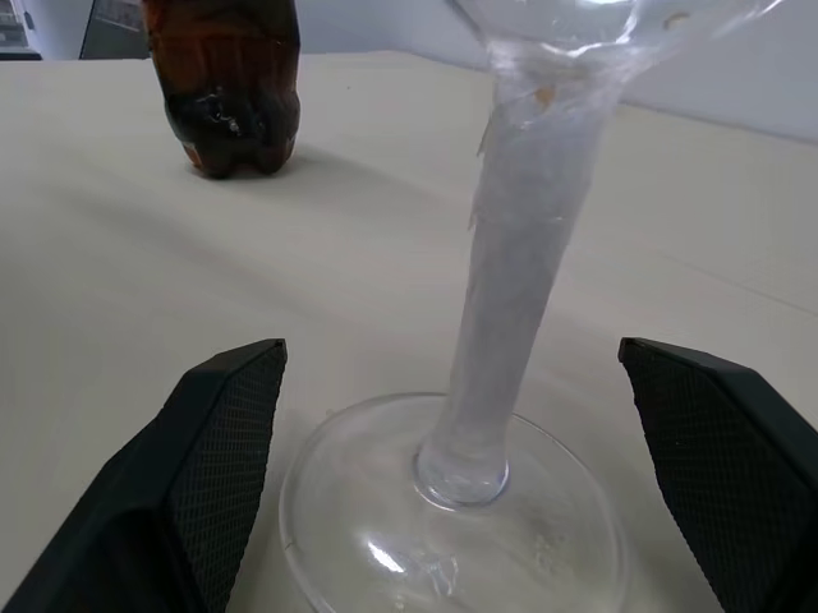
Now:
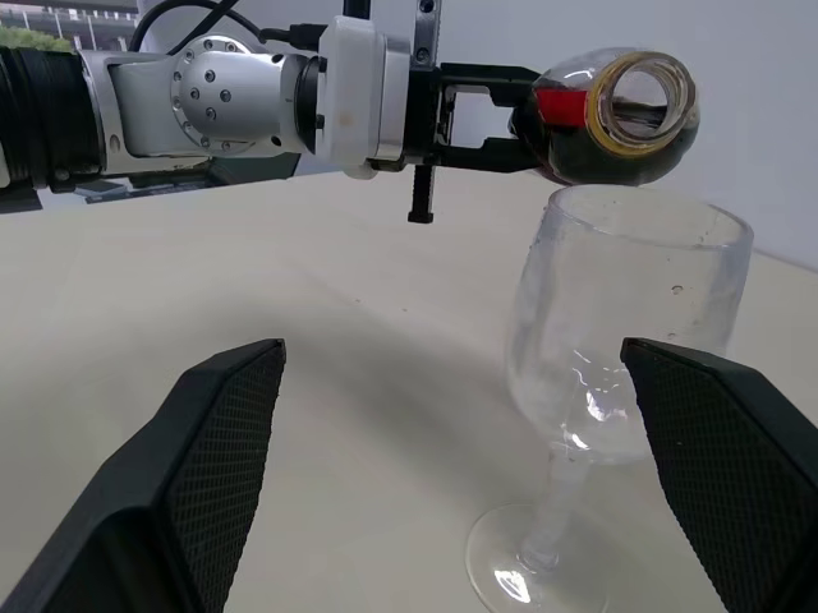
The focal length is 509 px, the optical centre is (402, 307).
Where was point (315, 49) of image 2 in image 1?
out of view
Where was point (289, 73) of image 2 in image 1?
out of view
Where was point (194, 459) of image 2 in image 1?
on the gripper
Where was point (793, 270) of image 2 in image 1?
[786, 172]
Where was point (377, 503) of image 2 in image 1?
out of view
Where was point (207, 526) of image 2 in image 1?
on the gripper
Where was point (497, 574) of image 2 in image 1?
out of view
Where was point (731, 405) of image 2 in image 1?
on the gripper
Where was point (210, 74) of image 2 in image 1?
out of view
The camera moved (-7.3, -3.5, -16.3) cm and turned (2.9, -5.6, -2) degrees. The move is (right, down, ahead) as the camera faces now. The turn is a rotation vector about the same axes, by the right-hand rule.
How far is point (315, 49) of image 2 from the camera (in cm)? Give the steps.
In image 1: out of view, so can't triangulate
Depth: about 23.0 cm
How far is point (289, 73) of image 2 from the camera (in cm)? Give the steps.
In image 1: out of view, so can't triangulate
Depth: about 23.0 cm
